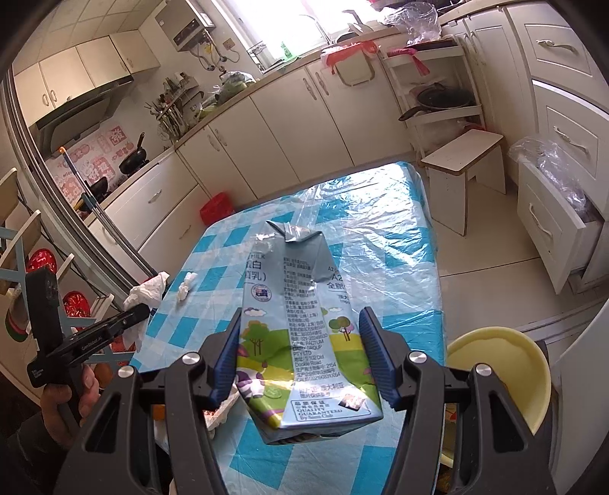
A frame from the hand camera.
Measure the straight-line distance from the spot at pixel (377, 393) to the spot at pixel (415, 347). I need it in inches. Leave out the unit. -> 3.9
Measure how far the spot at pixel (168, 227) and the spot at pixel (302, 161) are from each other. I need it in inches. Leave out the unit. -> 37.9
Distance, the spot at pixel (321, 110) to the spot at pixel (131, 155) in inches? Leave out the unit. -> 54.8
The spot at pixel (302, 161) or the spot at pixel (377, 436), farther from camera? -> spot at pixel (302, 161)
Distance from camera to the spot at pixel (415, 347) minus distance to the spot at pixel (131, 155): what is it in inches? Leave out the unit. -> -43.7
